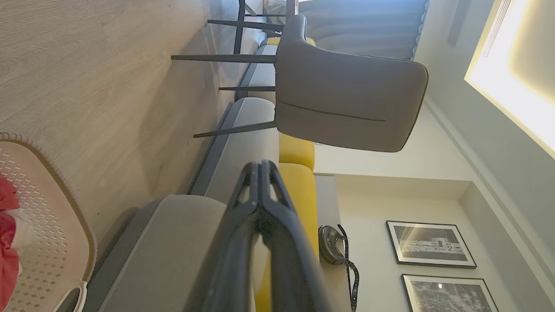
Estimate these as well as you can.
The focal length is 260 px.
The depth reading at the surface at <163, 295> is 55 cm.
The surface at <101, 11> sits 60 cm from the camera.
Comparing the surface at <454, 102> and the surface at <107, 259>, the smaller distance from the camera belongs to the surface at <107, 259>.
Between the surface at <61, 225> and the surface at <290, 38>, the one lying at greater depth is the surface at <290, 38>.
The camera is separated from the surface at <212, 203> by 76 cm.
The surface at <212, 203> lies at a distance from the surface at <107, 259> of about 28 cm.
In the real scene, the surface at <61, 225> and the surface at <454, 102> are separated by 383 cm, point to point.
